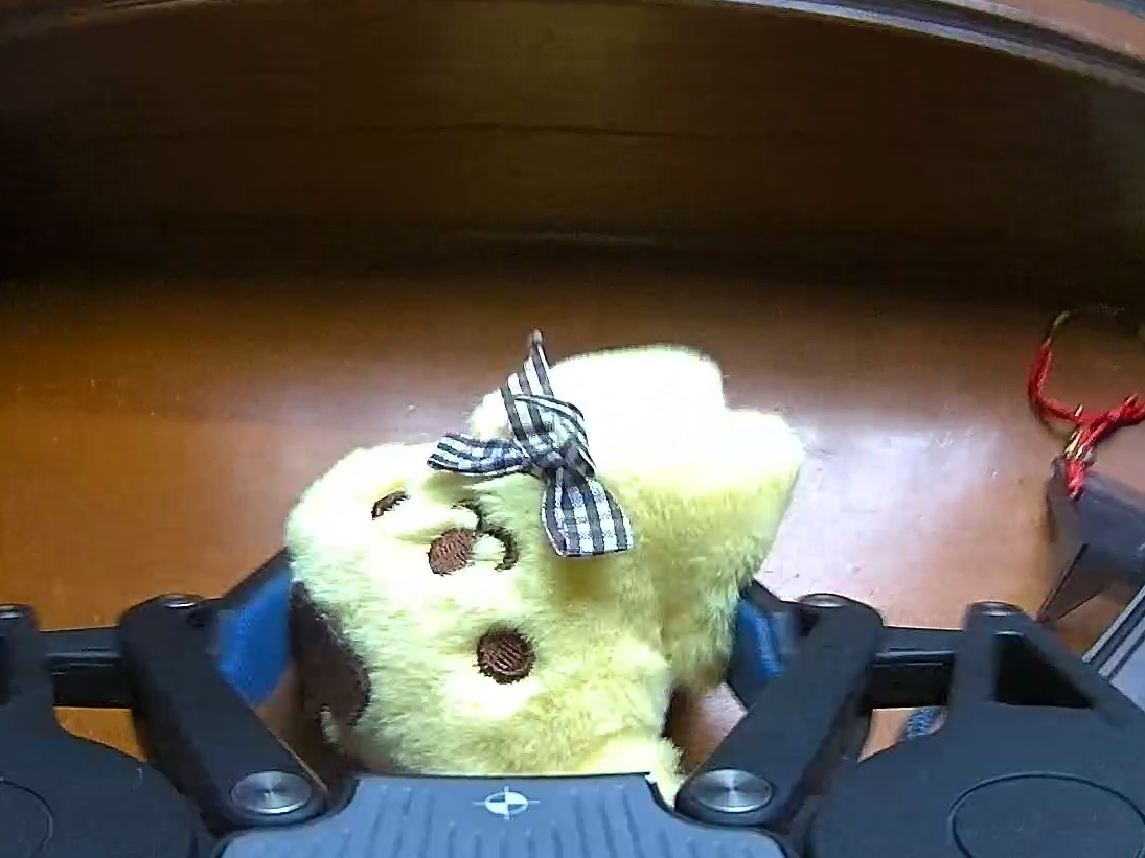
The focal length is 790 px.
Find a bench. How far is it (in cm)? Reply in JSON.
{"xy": [70, 390], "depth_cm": 21.4}
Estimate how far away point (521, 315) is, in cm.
23.5
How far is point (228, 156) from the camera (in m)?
0.249
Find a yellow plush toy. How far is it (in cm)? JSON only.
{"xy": [540, 557], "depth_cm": 10.9}
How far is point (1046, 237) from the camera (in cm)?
24.3
